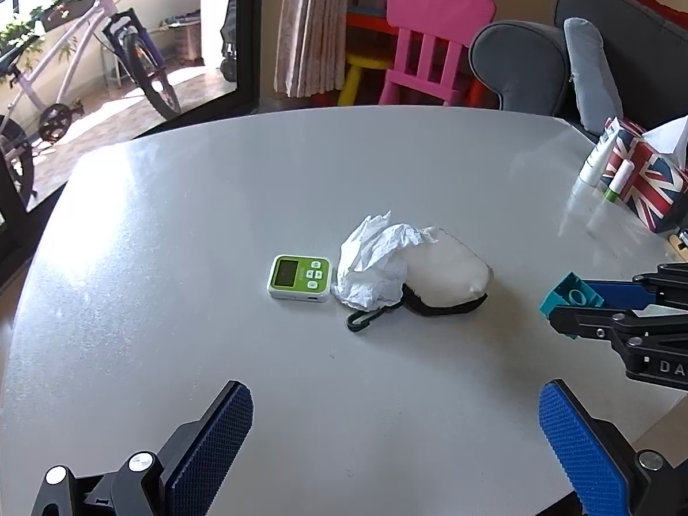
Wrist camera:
Prompt: If the cream pouch drifted to the right in the image, would it gain clearance from the green timer?
A) yes B) no
Response: A

Prompt: If the green timer should be pushed toward the cream pouch, do the fingers go on its left or right side in the camera image?
A) right B) left
Response: B

